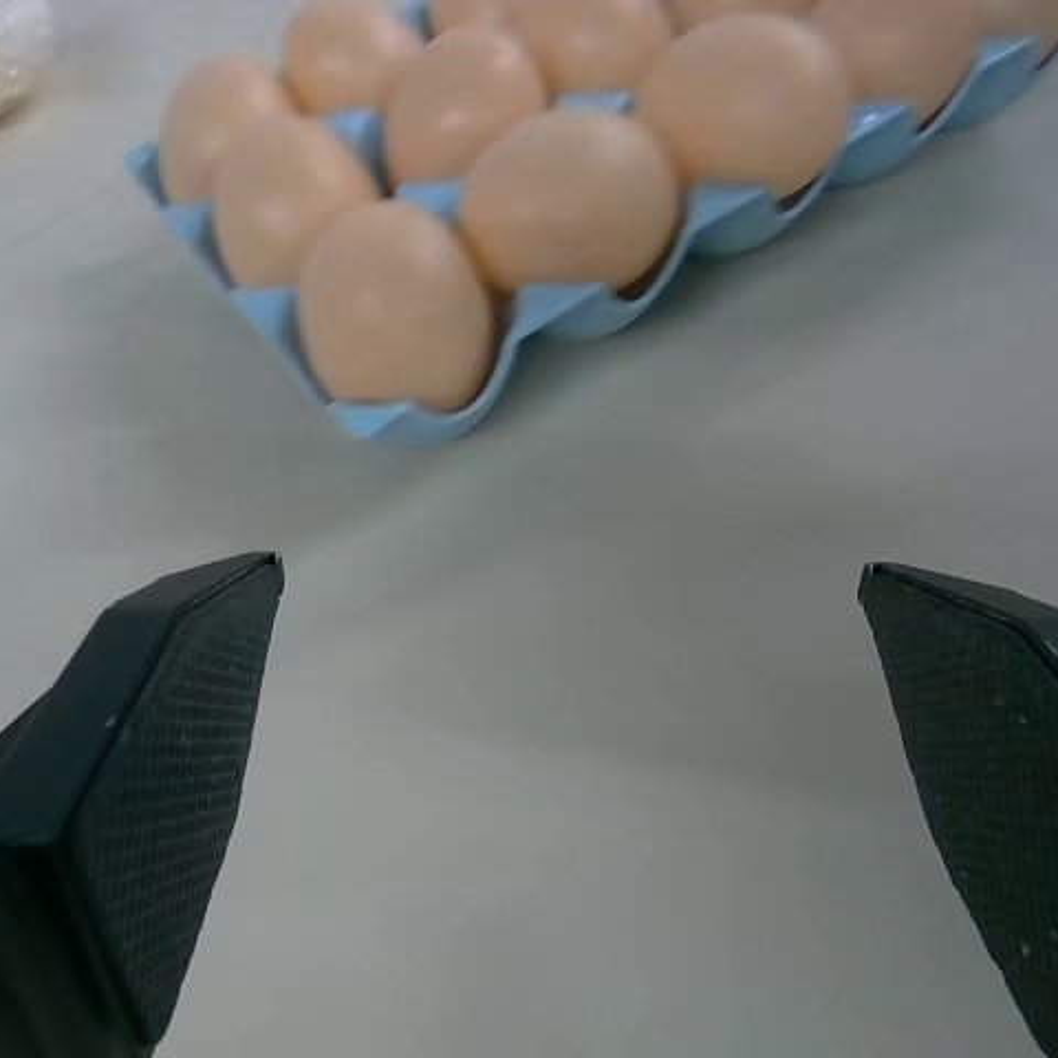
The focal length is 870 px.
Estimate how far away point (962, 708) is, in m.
0.08
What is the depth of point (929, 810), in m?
0.09
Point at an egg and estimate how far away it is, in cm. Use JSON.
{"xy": [395, 320], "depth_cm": 18.1}
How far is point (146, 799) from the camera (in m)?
0.07
